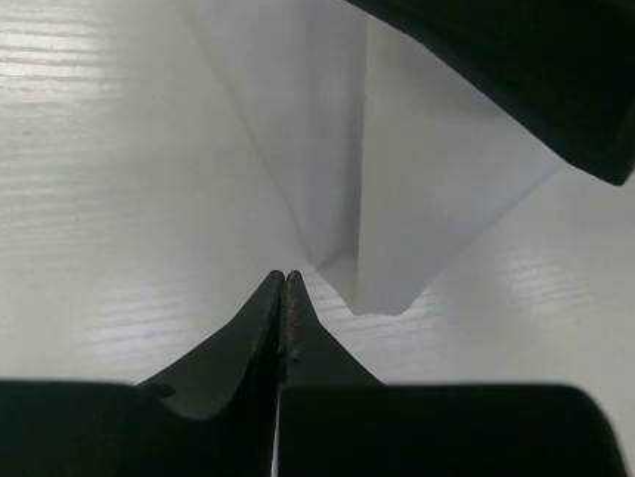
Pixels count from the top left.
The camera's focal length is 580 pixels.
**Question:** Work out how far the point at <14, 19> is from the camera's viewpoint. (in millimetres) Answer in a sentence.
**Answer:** The distance from the camera to the point at <14, 19> is 183 mm.

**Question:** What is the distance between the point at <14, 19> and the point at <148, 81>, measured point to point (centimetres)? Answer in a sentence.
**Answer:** Measured point to point, the point at <14, 19> and the point at <148, 81> are 5 cm apart.

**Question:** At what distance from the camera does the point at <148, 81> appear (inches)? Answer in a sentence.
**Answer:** In this image, the depth of the point at <148, 81> is roughly 8 in.

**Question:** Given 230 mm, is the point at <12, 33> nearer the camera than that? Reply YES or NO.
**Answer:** YES

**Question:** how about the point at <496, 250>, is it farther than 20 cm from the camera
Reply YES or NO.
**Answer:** YES

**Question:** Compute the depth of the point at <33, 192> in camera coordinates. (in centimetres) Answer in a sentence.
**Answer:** The point at <33, 192> has a depth from the camera of 20 cm.

